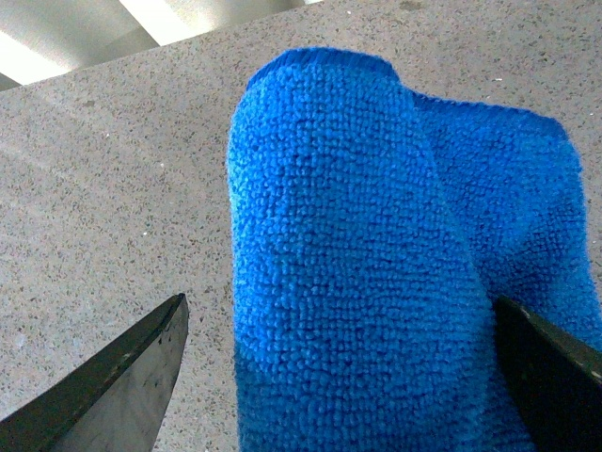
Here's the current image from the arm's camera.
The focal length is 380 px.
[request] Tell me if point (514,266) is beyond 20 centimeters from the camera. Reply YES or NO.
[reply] NO.
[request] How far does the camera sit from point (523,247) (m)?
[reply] 0.101 meters.
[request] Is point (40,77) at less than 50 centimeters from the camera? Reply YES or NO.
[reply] YES.
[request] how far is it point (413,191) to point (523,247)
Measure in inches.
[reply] 1.5 inches.
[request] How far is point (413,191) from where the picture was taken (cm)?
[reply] 9.1 centimeters.
